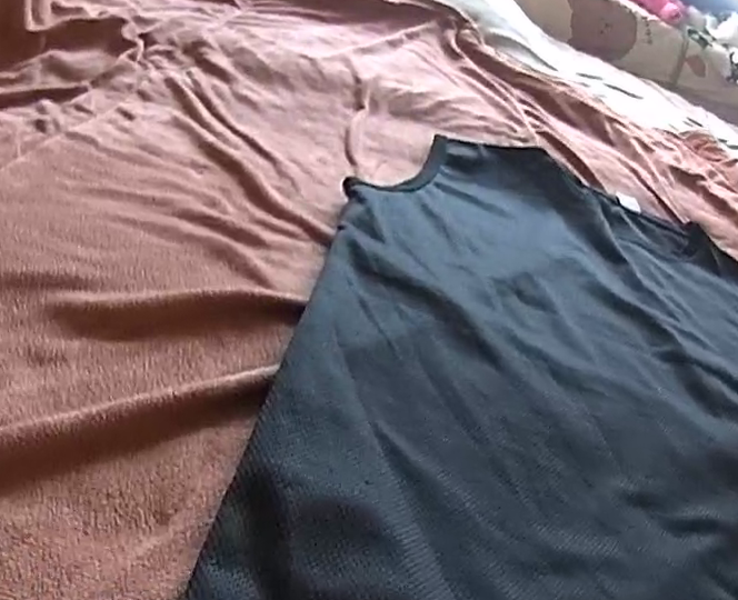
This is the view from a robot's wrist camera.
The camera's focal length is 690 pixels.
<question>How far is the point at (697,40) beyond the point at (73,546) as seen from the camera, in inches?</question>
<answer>55.2</answer>
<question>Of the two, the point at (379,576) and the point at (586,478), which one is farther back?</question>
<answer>point at (586,478)</answer>
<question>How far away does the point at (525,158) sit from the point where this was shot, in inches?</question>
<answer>25.0</answer>
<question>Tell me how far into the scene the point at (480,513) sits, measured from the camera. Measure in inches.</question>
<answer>9.9</answer>
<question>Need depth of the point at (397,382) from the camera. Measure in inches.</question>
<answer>11.9</answer>
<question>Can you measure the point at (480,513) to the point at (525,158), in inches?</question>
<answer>17.9</answer>
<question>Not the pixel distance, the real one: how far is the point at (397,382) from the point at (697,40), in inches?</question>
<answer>68.0</answer>
